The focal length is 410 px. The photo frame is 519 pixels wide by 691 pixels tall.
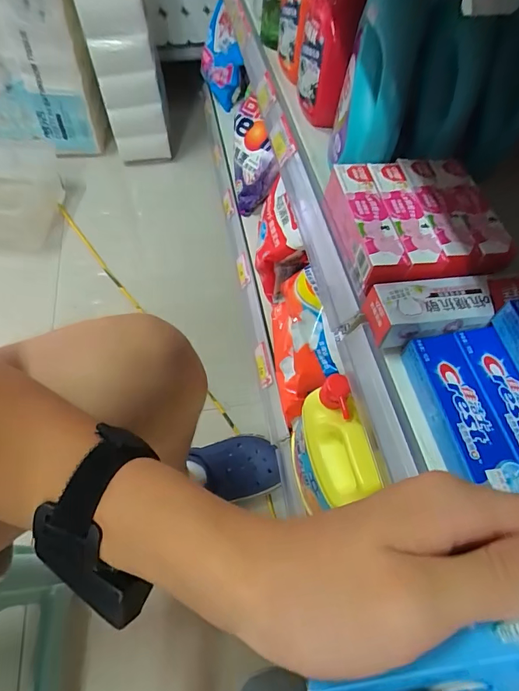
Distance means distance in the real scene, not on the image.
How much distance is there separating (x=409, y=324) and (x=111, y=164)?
50.73 inches

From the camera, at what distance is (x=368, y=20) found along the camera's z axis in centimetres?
40.4

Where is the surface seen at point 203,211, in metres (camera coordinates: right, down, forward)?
(-0.200, -0.484, 1.460)

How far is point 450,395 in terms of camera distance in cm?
32.3

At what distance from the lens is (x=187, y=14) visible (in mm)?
1367

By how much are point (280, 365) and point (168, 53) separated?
4.159 feet

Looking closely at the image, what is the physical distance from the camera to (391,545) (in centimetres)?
14.4

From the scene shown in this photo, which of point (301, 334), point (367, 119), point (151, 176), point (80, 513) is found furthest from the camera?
point (151, 176)

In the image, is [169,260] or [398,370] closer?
[398,370]

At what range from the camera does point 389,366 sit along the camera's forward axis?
0.379m

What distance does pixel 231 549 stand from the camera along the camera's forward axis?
16.4cm

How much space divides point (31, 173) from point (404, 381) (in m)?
1.304

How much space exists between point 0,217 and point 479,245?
1.083 m

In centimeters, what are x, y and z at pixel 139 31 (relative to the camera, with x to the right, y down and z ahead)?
(-30.2, -79.0, 102.2)

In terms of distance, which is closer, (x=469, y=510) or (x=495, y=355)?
(x=469, y=510)

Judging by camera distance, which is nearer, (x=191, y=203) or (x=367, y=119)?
(x=367, y=119)

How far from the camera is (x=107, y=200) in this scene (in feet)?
4.742

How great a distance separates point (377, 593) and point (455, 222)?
14.85 inches

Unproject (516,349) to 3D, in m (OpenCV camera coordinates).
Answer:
(0.213, 0.003, 0.335)

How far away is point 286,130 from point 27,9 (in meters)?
0.901

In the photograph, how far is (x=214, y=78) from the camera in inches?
46.18

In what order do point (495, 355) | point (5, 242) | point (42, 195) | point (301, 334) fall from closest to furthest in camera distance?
point (495, 355), point (301, 334), point (5, 242), point (42, 195)

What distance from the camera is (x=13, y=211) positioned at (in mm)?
1007
